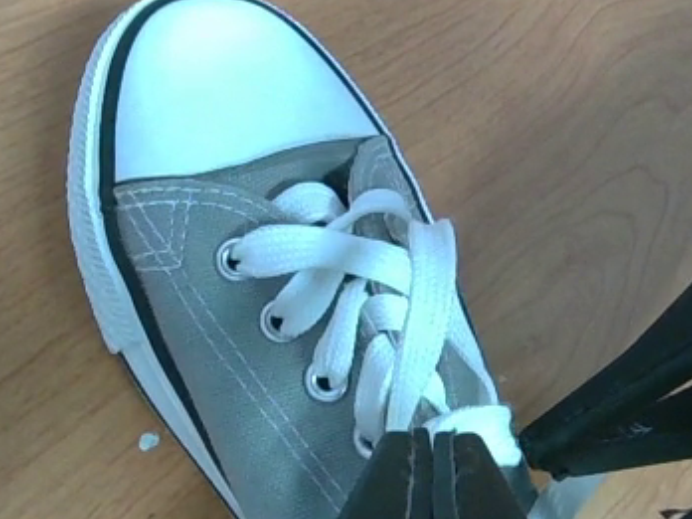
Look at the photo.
distant one of the spot at (2,233), the spot at (418,269) = the spot at (2,233)
depth at the spot at (14,14) = 8.6 inches
the spot at (152,384) z distance from camera = 7.2 inches
camera-to-spot at (213,482) distance = 7.2 inches
